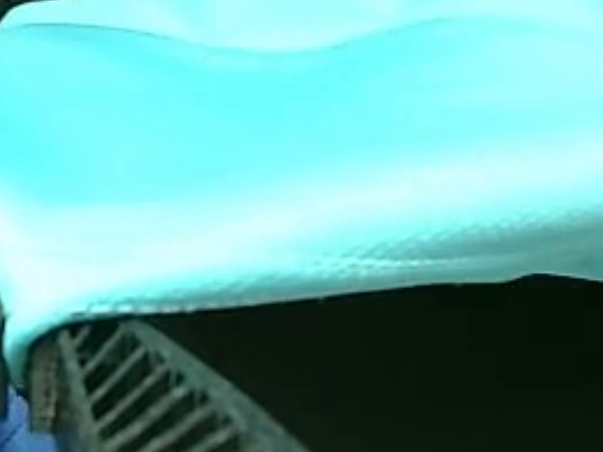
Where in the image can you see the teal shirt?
(390, 114)

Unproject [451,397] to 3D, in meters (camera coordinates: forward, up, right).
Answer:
(0.270, -0.041, 0.035)

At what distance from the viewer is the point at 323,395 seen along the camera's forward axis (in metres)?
0.274

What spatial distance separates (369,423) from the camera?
27.4 cm

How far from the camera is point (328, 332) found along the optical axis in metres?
0.271

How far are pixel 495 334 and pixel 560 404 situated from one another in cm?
2.1

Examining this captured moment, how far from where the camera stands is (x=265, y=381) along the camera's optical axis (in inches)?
10.81

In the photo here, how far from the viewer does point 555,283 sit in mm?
263

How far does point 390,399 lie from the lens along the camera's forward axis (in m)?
0.272

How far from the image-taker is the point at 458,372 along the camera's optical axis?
269 mm

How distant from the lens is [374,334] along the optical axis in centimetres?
27.0

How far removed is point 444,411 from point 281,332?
4.2 centimetres

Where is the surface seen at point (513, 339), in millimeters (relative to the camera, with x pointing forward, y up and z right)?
(266, -26, 49)
